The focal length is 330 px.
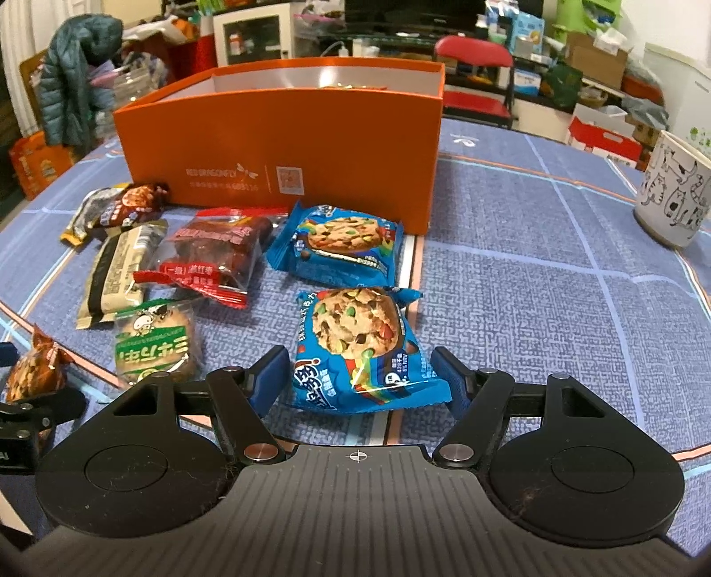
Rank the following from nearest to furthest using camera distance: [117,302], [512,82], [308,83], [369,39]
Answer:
1. [117,302]
2. [308,83]
3. [512,82]
4. [369,39]

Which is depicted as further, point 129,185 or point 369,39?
point 369,39

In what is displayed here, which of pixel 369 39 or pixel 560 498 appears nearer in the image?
pixel 560 498

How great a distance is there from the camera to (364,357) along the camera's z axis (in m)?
0.135

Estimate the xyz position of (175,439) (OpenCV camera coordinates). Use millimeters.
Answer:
(-39, 33, 55)

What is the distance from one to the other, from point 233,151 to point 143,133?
0.099m

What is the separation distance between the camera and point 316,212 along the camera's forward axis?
21.8 cm

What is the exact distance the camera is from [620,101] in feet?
3.469

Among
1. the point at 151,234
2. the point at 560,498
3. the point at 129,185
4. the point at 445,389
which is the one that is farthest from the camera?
the point at 129,185

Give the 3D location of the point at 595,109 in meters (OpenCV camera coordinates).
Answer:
(1.079, -0.789, 1.114)

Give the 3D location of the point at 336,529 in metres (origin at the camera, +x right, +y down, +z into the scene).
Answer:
(-0.004, 0.039, 0.040)

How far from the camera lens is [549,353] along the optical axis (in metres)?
0.167

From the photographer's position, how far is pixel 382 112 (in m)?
0.179

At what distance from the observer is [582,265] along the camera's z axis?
0.730ft

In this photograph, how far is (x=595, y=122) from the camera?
1.053 meters

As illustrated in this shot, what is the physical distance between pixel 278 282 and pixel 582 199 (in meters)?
0.321

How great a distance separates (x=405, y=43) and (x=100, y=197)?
1487mm

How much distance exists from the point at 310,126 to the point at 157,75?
5.195 feet

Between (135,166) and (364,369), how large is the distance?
0.286 metres

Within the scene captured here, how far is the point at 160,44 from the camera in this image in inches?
43.13

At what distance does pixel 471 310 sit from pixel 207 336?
15.7cm

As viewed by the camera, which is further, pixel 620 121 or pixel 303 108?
pixel 620 121

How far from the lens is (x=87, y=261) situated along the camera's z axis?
221mm
